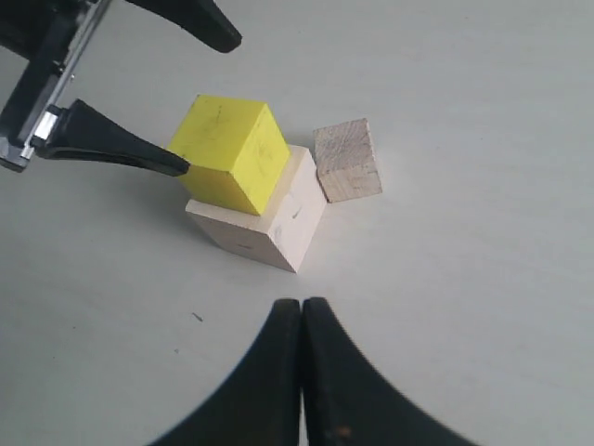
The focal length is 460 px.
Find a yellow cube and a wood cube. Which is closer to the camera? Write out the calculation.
Yellow cube: pixel (229, 139), depth ~ 31.2 cm
Wood cube: pixel (275, 239), depth ~ 35.0 cm
Comparison: 31.2 < 35.0
Answer: yellow cube
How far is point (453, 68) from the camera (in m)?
0.47
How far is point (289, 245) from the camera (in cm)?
37.6
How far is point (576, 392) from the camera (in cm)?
30.0
